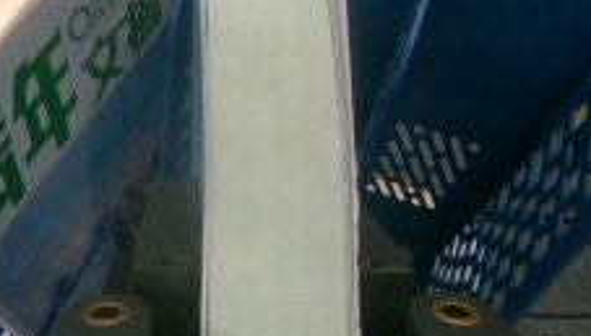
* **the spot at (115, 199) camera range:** 324 mm
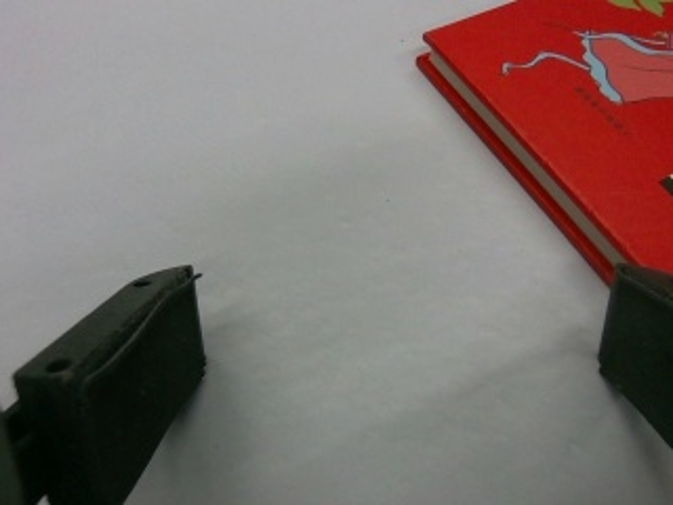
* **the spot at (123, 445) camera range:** 65 mm
